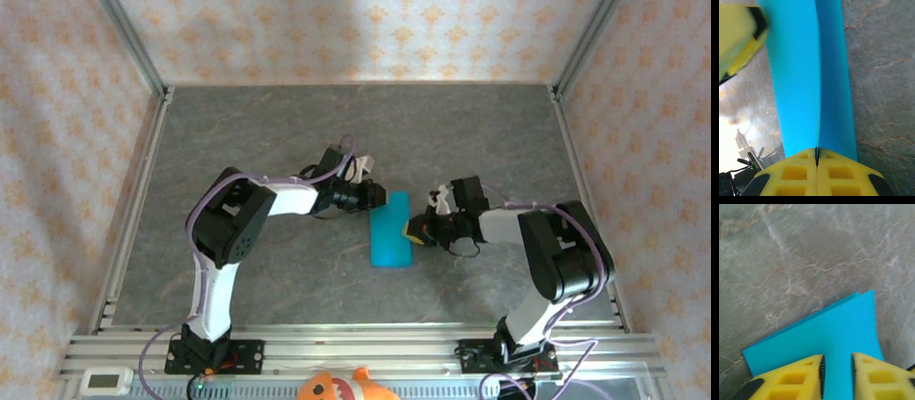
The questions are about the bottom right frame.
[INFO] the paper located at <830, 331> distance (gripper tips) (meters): 0.02
